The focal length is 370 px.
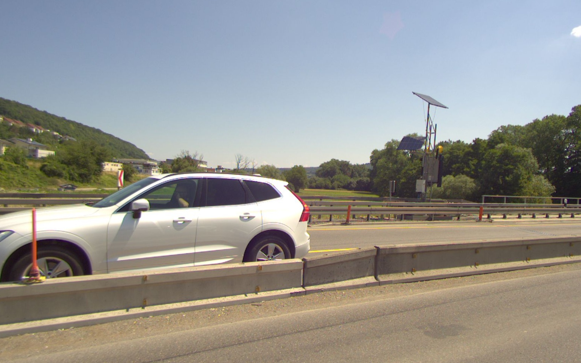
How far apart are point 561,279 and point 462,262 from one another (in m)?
1.60

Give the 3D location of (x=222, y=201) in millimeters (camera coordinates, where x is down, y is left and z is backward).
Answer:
(289, 1002, -5454)

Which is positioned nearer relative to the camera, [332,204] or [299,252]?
[299,252]

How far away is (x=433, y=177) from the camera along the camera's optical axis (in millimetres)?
18922

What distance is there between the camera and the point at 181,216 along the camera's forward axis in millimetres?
5078

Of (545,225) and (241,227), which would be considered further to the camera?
(545,225)

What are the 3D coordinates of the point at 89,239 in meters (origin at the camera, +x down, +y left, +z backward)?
(0.72, 2.58, -4.77)

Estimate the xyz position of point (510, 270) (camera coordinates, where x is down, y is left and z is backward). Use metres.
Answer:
(1.57, -4.05, -6.69)

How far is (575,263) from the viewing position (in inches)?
293

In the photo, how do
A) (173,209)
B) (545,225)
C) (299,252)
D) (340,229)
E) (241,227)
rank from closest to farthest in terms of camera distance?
(173,209) → (241,227) → (299,252) → (340,229) → (545,225)

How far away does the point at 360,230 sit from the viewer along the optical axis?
12.3 metres

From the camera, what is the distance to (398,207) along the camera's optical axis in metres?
16.9

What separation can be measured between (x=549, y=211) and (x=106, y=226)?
27.6m

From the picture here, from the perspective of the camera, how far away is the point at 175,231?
4993 millimetres

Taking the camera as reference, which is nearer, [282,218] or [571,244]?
[282,218]

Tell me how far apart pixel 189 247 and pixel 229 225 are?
0.63m

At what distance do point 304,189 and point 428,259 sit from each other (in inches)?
93.1

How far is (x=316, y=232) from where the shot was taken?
20.0ft

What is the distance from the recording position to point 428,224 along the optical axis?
589 inches

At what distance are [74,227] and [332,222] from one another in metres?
10.9

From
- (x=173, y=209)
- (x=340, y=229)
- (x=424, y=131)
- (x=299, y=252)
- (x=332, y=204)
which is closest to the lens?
(x=173, y=209)

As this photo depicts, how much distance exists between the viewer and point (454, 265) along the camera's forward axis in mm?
6342

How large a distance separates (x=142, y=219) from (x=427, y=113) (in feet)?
56.1
